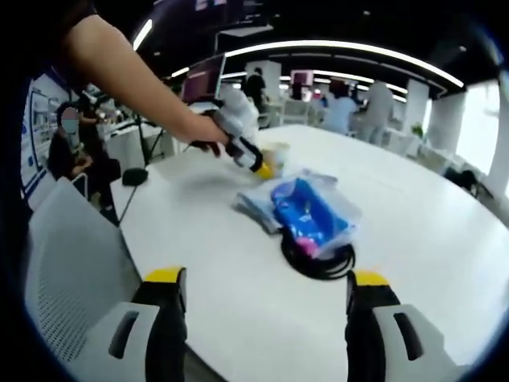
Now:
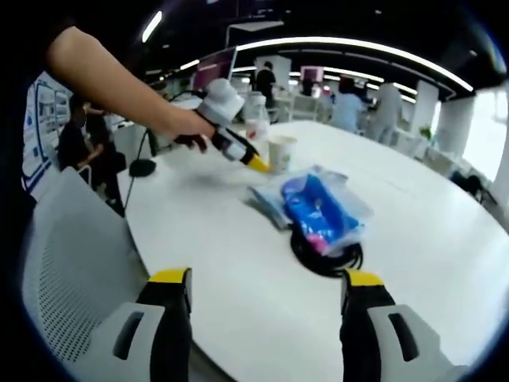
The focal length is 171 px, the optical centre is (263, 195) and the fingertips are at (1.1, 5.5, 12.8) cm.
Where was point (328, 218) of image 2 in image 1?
[318, 221]
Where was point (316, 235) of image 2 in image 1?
[306, 238]
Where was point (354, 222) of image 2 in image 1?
[343, 224]
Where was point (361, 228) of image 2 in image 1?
[351, 229]
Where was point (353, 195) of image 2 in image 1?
[342, 197]
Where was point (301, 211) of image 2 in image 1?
[291, 215]
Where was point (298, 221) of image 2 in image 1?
[288, 225]
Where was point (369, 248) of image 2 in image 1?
[361, 249]
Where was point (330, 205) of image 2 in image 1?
[320, 208]
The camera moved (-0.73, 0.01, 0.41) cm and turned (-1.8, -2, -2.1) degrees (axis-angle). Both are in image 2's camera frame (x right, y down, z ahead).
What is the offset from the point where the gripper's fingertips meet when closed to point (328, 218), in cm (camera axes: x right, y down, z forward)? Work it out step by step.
Same point in image 1: (318, 221)
Lens distortion: small
Corrected for the turn = (318, 221) rotated by (1.8, 2, 2.1) degrees = (323, 218)
Parallax in x = 323 - 328 = -5 px, too small to triangulate
Estimated depth ~ 23.6 cm
Right of the camera ~ 9.6 cm
Down from the camera ~ 3.3 cm
From the fingertips = (right, down, depth) - fingertips = (9.6, 3.3, 23.6) - (1.1, 5.5, 12.8) = (8.5, -2.2, 10.8) cm
Is that point where the fingertips would close? no
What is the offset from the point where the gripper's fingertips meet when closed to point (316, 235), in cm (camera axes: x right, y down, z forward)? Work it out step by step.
Same point in image 1: (306, 238)
Lens distortion: small
Corrected for the turn = (306, 238) rotated by (1.8, 2, 2.1) degrees = (311, 234)
Parallax in x = 311 - 316 = -5 px, too small to triangulate
Estimated depth ~ 21.9 cm
Right of the camera ~ 7.2 cm
Down from the camera ~ 5.3 cm
From the fingertips = (right, down, depth) - fingertips = (7.2, 5.3, 21.9) - (1.1, 5.5, 12.8) = (6.1, -0.2, 9.1) cm
Is that point where the fingertips would close? no
